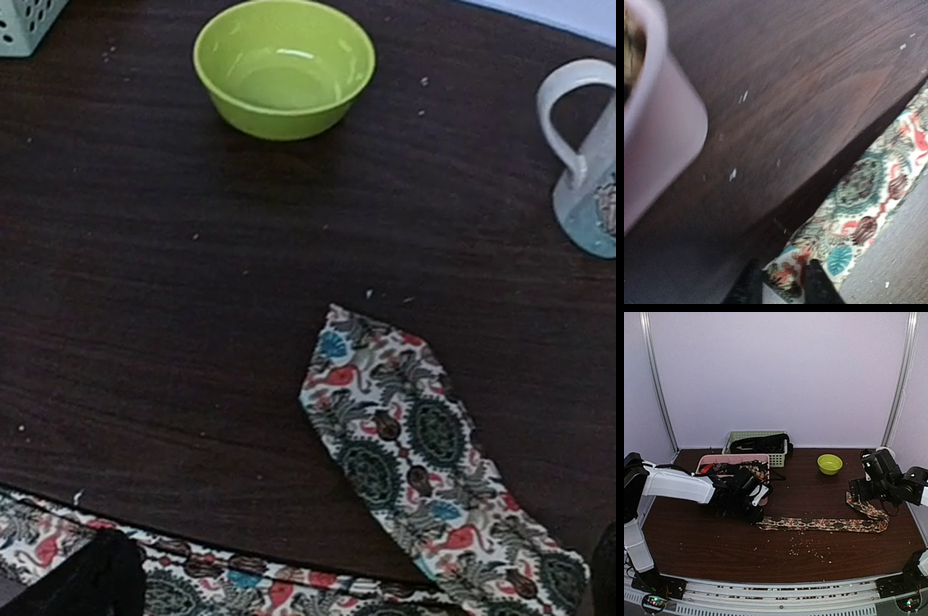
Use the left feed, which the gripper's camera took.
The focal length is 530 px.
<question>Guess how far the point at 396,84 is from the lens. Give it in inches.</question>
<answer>Around 14.6 inches</answer>
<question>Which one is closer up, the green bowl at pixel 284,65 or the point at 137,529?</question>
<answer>The point at 137,529</answer>
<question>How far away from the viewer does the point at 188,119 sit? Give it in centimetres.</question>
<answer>Around 34.0 centimetres</answer>
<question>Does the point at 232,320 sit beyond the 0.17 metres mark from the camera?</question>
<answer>Yes</answer>
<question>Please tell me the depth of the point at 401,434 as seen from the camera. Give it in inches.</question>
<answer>Around 10.4 inches</answer>
